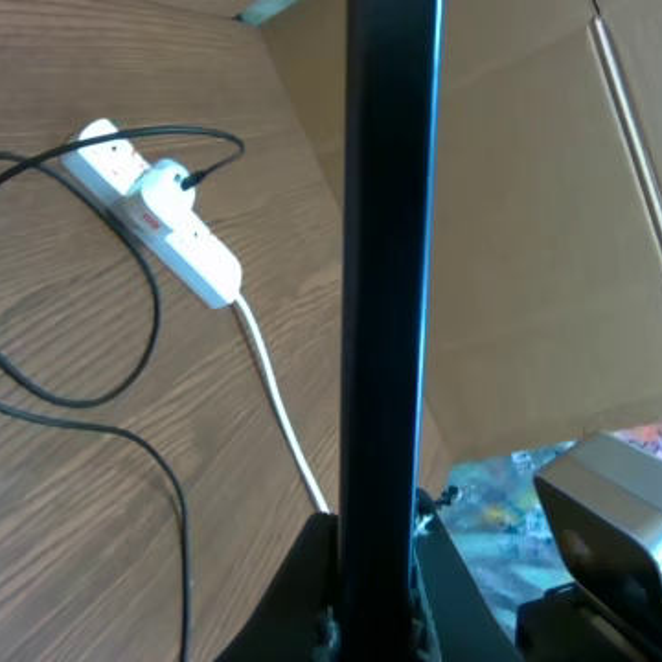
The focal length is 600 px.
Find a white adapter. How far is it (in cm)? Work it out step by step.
Location: (131, 186)
Edge pixels: (97, 144), (240, 277)
Size in the image = √((240 - 97)² + (277 - 144)²) = 195 px
Physical size ≈ 18.5 cm
Distance from the camera = focal length · physical size / size in the image = 600 · 18.5 / 195 = 56.9 cm
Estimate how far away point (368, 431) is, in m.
0.067
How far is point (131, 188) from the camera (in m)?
0.516
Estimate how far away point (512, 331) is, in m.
0.972
